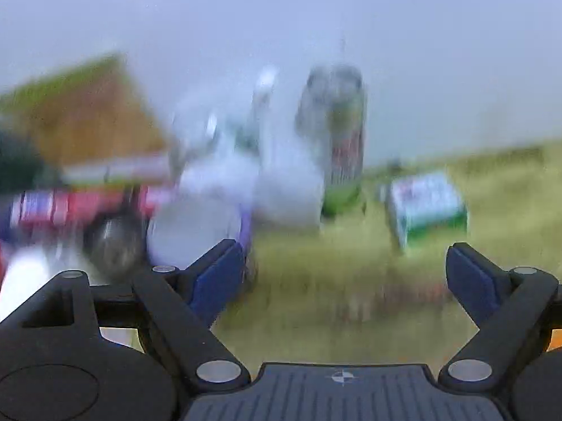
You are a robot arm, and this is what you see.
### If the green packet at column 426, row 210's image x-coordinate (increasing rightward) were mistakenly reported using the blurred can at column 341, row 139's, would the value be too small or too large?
too small

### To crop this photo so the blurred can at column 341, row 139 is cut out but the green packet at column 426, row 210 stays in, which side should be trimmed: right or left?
left

